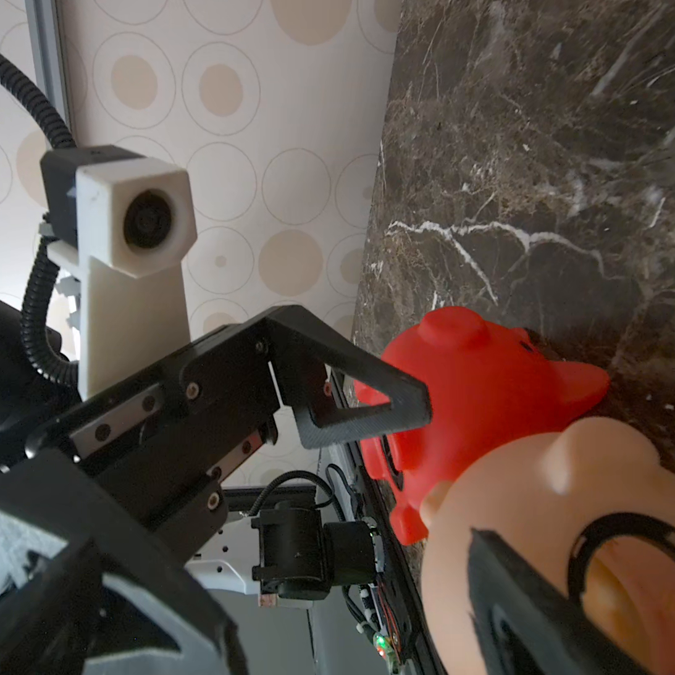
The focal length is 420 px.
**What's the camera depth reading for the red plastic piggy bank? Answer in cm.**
19.9 cm

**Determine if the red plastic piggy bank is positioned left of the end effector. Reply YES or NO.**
NO

